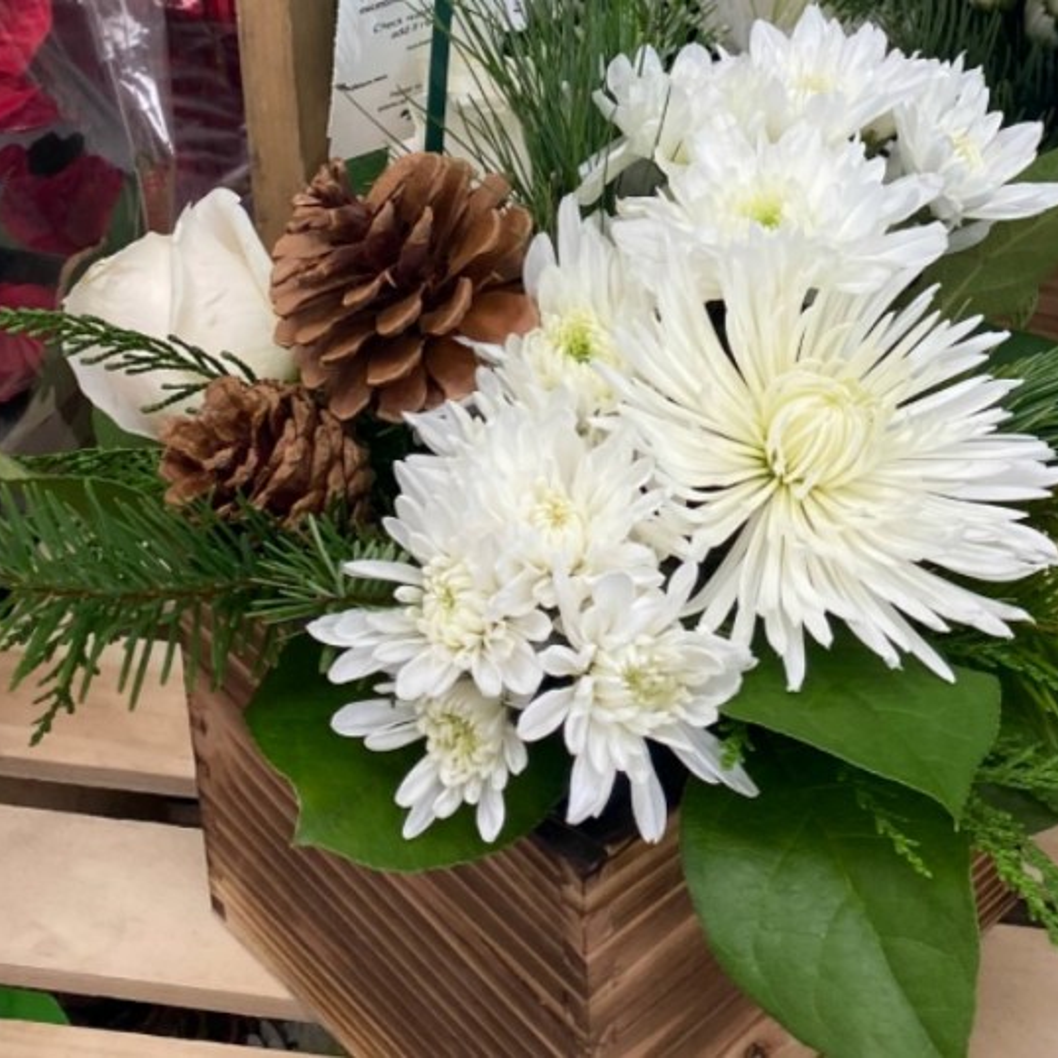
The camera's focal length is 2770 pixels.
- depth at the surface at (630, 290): 66.2cm
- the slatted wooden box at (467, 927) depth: 70.2cm
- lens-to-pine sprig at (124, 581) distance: 65.5cm
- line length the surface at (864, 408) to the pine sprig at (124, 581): 17.9cm
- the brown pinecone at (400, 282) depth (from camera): 66.3cm
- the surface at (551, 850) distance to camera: 65.7cm
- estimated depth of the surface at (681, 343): 64.3cm
